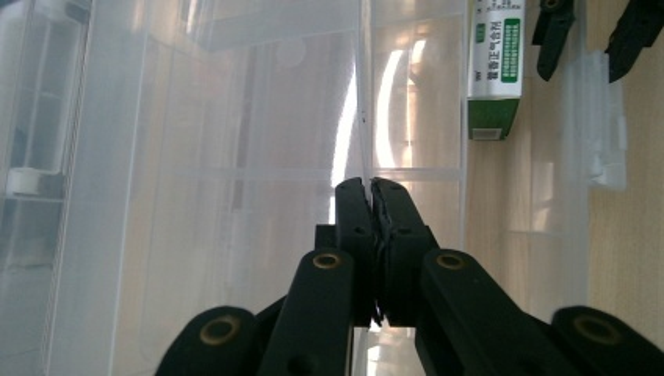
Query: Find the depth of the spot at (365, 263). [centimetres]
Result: 8.3 centimetres
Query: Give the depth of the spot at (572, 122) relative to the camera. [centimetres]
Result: 16.6 centimetres
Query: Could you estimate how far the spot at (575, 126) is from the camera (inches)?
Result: 6.5 inches
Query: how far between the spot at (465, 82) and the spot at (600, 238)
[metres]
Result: 0.154 metres
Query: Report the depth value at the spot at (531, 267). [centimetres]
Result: 24.8 centimetres
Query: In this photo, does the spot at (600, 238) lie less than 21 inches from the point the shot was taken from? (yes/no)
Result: yes
